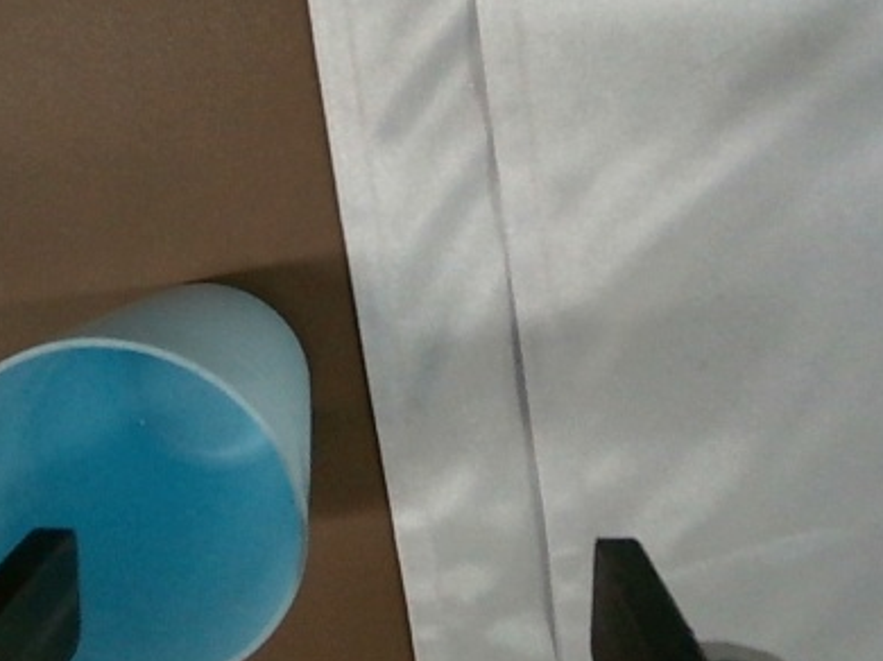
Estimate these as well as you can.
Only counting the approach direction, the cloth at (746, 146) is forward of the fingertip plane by 7.5 centimeters.
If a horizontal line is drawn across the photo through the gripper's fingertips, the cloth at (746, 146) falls above it.
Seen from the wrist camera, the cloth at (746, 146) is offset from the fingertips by 10.4 centimeters to the right.
